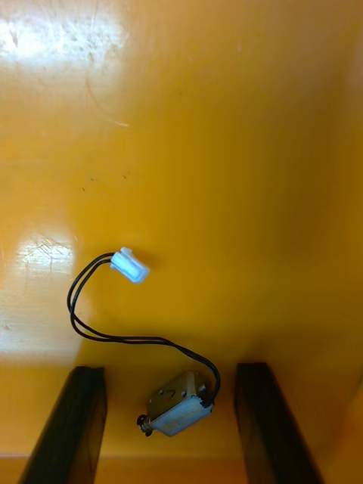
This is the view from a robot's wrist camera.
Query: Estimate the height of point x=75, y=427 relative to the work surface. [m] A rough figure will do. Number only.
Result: 0.02
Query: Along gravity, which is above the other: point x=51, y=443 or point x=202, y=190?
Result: point x=51, y=443
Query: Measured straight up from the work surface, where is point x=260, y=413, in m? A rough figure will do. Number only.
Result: 0.02
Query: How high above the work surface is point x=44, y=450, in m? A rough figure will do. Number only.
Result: 0.03
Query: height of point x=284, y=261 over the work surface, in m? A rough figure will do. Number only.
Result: 0.00
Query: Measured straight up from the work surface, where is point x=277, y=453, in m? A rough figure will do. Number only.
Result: 0.03
